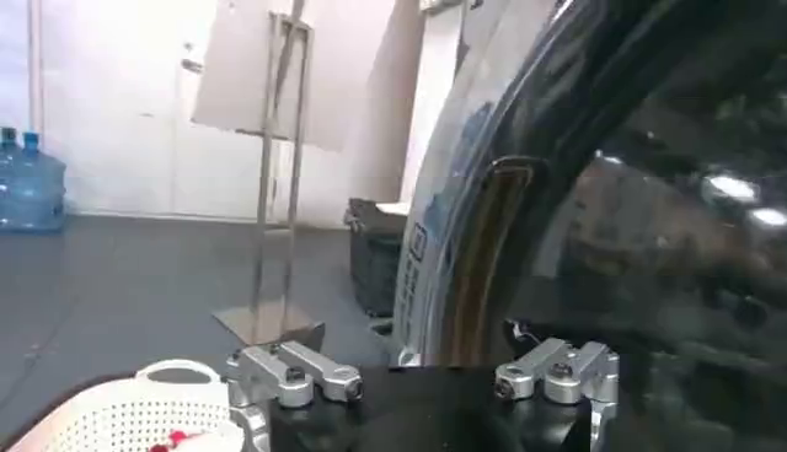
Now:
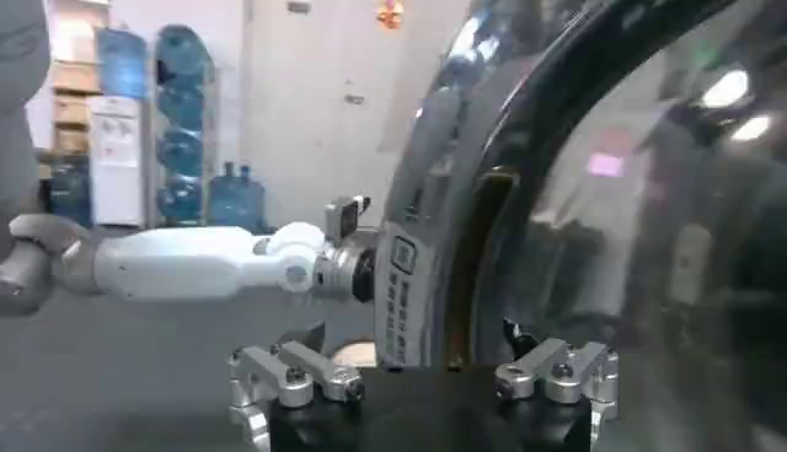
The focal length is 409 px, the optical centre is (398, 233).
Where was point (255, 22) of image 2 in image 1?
out of view
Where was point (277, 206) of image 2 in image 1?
[85, 189]
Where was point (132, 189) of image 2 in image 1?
out of view
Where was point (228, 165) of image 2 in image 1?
[8, 131]
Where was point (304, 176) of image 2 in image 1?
[126, 154]
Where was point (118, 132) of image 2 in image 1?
out of view
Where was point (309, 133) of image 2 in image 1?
[132, 102]
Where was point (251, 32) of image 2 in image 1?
out of view
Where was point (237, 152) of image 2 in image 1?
[23, 117]
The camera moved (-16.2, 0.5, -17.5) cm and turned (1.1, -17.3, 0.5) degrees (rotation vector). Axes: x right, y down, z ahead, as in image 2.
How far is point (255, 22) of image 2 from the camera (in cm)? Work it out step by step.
Match in image 1: out of view, so can't triangulate
Depth by eye: about 280.4 cm
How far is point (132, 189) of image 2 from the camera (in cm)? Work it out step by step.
Match in image 1: out of view, so can't triangulate
Depth by eye: about 248.7 cm
